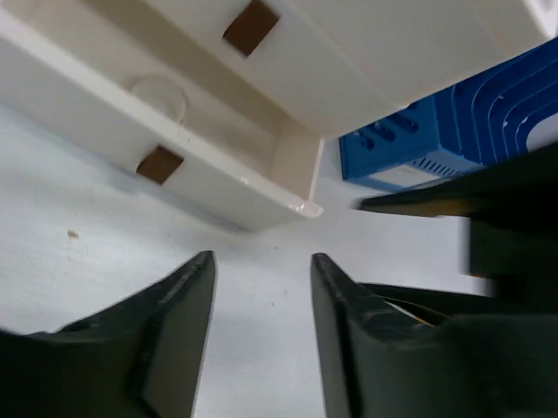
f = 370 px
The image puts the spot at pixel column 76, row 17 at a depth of 29.0 cm.
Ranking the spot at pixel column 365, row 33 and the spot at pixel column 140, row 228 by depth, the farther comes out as the spot at pixel column 140, row 228.
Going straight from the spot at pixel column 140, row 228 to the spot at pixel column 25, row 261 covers 8.0 cm.
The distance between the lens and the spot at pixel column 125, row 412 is 6.7 cm.
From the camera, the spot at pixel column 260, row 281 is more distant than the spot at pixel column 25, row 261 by 11.8 cm.
